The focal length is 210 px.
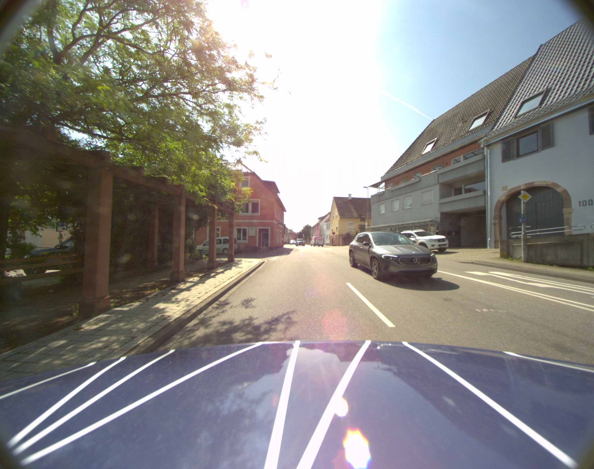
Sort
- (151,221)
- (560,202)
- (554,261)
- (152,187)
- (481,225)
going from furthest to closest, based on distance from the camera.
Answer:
(481,225), (560,202), (554,261), (151,221), (152,187)

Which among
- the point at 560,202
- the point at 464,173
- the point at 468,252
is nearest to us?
the point at 560,202

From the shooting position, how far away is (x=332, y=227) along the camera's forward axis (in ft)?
150

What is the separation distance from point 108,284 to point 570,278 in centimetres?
1546

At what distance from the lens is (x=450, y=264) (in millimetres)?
10965

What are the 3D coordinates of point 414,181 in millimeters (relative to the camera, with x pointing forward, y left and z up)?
(21085, -11807, 5615)

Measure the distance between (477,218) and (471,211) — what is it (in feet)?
10.6

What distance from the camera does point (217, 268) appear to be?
974cm

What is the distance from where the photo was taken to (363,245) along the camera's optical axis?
934 centimetres

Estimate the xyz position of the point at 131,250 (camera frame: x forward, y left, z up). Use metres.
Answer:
(8.17, 6.52, -0.54)

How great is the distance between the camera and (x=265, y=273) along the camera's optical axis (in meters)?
9.44

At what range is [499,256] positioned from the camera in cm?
1198

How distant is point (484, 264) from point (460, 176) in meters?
9.78

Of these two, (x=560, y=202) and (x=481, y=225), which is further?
(x=481, y=225)

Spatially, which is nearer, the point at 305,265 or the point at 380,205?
the point at 305,265

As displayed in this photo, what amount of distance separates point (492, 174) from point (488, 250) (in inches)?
209

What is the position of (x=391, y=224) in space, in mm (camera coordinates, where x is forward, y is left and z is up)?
(24611, -11008, 1423)

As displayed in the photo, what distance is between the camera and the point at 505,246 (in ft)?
34.3

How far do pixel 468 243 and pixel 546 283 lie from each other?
1430 centimetres

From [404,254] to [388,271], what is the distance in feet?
2.67

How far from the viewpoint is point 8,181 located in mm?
4262

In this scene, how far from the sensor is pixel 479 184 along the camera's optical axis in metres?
18.3

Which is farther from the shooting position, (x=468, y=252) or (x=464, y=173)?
(x=464, y=173)
